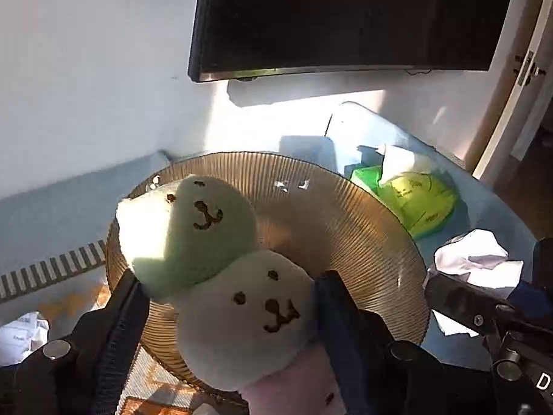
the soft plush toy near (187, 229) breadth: 0.04 meters
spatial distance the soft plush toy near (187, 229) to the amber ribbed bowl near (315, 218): 0.29 meters
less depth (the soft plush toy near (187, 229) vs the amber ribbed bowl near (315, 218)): The soft plush toy
